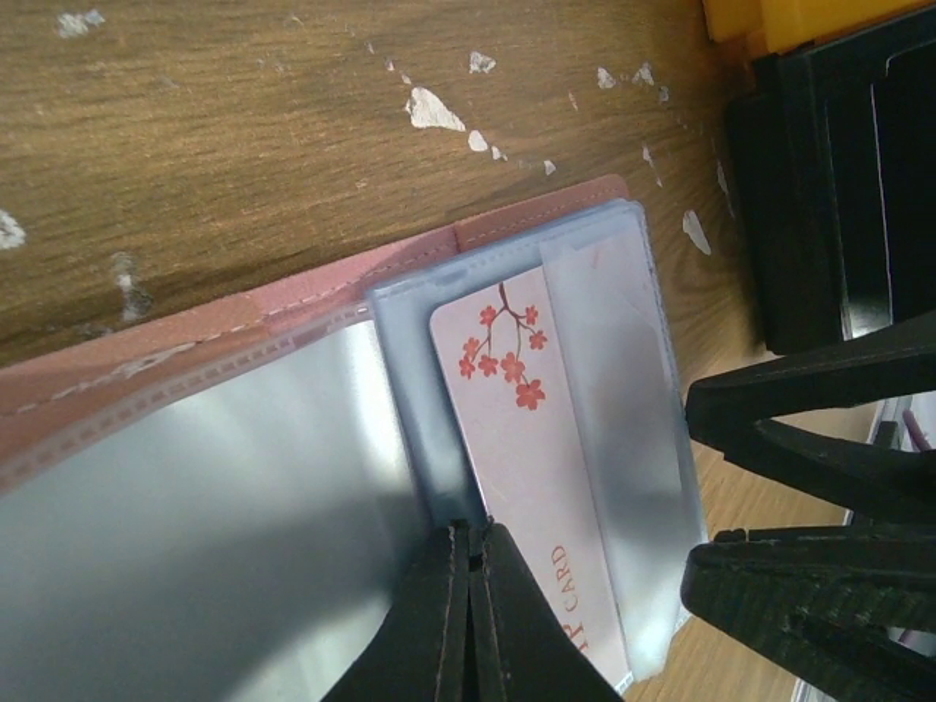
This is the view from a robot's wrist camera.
**Is the blossom-printed card at (495, 337) at a distance of less than 2 cm from the tips of the gripper fingers? True or false?**
false

